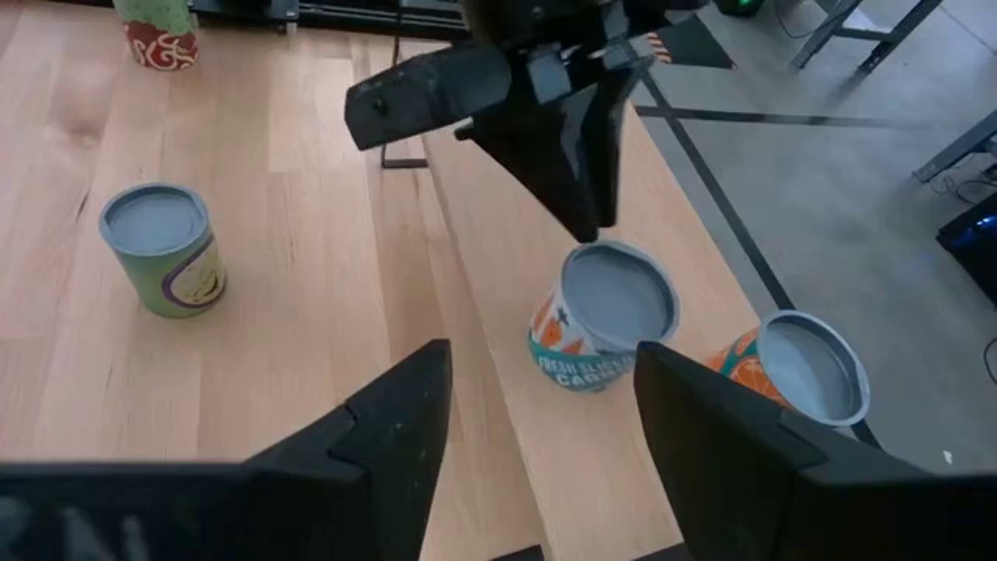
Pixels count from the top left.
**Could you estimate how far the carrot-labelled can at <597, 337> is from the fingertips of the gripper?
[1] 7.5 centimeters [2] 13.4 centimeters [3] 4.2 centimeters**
2

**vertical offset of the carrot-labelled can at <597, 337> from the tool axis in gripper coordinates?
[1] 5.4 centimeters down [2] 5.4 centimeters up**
1

